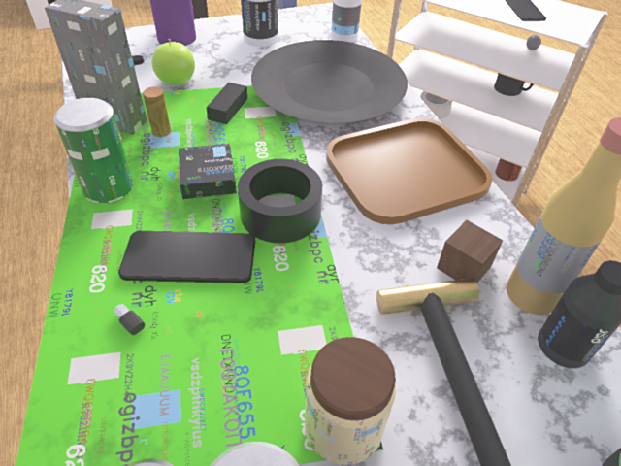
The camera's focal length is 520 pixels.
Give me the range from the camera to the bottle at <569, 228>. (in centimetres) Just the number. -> 48.7
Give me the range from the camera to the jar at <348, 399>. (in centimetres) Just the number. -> 39.4
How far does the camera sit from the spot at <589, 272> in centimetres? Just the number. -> 164.4
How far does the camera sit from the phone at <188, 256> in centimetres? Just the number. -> 61.2
